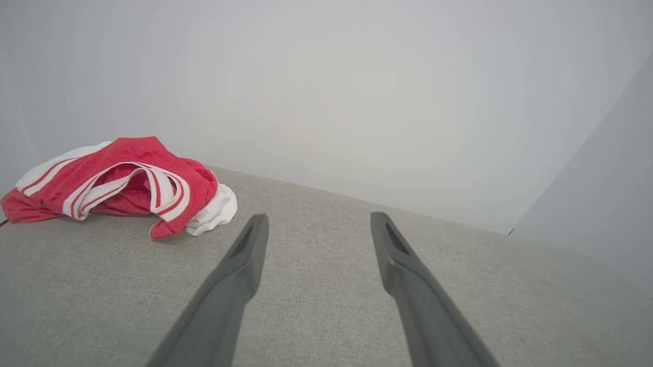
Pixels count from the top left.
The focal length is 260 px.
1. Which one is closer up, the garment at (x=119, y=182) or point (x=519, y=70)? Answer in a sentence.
In the depth comparison of the garment at (x=119, y=182) and point (x=519, y=70), the closer one is the garment at (x=119, y=182).
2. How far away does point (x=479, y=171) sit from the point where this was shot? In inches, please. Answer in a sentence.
The estimated depth of point (x=479, y=171) from the camera is 24.8 inches.
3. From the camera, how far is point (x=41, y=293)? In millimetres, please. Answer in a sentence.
Point (x=41, y=293) appears at a camera distance of 214 millimetres.
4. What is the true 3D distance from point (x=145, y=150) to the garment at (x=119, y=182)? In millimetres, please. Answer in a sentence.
The straight-line distance between point (x=145, y=150) and the garment at (x=119, y=182) is 59 millimetres.
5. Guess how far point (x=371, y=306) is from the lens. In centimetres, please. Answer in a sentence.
The camera is separated from point (x=371, y=306) by 27.4 centimetres.
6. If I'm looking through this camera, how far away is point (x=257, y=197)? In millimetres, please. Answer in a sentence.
The distance between the lens and point (x=257, y=197) is 393 millimetres.
